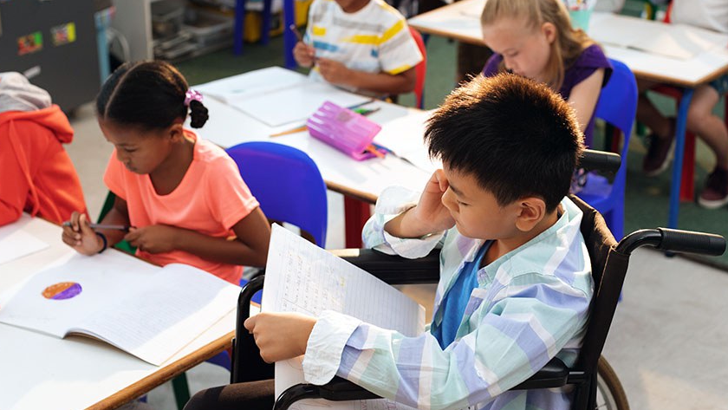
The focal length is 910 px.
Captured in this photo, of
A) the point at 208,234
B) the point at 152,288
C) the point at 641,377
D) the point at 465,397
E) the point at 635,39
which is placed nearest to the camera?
the point at 465,397

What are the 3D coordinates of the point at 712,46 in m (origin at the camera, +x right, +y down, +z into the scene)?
(1.24, -0.56, 3.25)

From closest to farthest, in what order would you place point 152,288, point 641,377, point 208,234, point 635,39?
point 152,288, point 208,234, point 641,377, point 635,39

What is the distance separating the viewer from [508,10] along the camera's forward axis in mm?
2328

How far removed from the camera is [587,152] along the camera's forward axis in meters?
1.57

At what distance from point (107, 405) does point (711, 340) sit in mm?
1907

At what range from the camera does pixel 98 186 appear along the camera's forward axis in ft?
11.6

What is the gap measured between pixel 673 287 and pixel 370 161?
46.9 inches

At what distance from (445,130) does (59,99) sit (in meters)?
3.10

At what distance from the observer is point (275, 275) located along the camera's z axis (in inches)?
54.7

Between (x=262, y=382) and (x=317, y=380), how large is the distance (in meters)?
0.29

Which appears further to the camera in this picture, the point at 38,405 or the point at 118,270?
the point at 118,270

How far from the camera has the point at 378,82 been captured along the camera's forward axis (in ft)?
9.33

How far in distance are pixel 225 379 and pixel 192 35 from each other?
2.98 m

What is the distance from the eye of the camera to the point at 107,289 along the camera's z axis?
67.4 inches

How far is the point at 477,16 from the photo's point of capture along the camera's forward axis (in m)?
3.66

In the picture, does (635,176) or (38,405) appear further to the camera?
(635,176)

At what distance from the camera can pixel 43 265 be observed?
5.96 ft

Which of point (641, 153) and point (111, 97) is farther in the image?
point (641, 153)

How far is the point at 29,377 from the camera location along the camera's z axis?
1434 millimetres

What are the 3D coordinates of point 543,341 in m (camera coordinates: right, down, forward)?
(0.24, 0.18, 1.24)

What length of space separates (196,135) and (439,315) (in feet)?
2.52

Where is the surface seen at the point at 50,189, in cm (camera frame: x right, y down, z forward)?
(-75, -4, 219)
